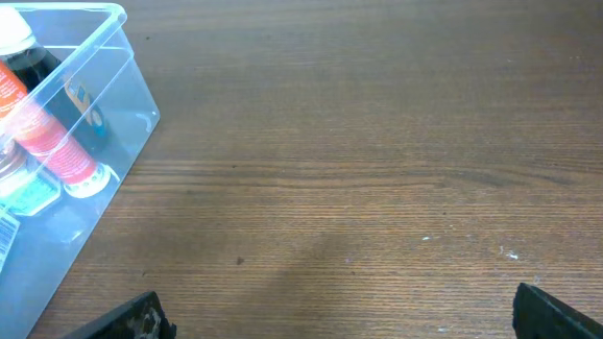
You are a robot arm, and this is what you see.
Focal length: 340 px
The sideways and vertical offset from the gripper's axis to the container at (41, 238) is 0.181 m to the left and 0.048 m down.
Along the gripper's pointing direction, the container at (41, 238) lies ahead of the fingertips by 0.107 m.
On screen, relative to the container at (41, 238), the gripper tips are lower.
